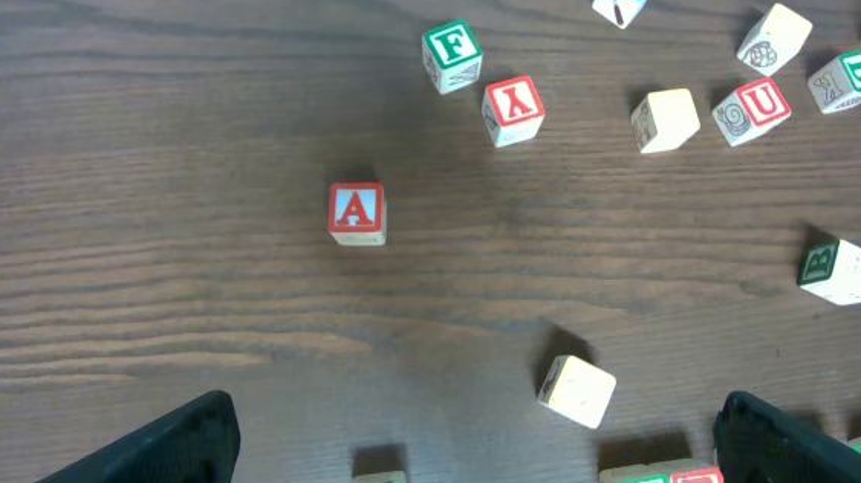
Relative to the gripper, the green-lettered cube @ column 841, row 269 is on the right.
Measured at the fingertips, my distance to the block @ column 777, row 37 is 370 millimetres.
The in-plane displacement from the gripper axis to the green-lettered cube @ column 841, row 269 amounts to 227 millimetres right and 75 millimetres down.
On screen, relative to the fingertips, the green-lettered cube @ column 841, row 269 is higher.
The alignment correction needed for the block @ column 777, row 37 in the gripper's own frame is 211 millimetres right and 51 millimetres up.
